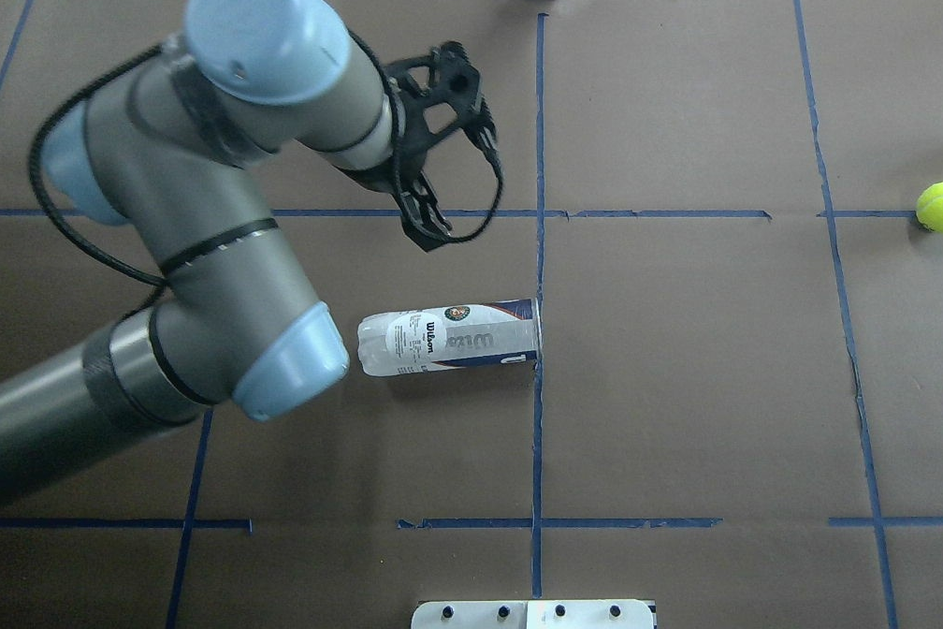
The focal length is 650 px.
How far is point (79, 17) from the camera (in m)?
1.014
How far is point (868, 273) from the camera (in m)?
0.866
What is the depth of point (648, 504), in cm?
76.3
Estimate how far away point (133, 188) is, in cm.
38.7
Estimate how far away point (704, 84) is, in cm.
97.6
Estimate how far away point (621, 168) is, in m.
0.925
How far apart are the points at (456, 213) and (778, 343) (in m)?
0.457
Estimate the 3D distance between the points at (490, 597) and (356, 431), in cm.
24.9
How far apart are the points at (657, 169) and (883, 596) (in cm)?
59.3
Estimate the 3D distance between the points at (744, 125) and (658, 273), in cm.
27.0
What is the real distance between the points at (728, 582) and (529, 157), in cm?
59.9
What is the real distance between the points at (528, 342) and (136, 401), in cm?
42.9
